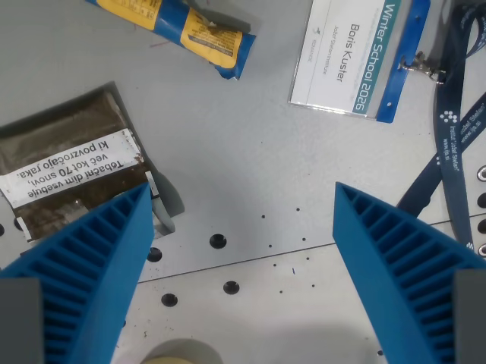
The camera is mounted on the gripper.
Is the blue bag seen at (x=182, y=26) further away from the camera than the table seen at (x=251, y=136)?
No.
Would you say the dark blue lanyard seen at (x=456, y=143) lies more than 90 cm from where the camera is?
No.
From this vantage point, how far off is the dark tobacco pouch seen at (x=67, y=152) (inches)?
The dark tobacco pouch seen at (x=67, y=152) sits about 17.1 in away.
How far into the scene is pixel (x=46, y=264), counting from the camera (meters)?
About 0.101 m from the camera.
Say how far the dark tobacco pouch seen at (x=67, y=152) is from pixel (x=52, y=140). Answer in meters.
About 0.017 m.
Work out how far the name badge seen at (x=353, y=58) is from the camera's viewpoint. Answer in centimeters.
It's about 40.5 cm away.
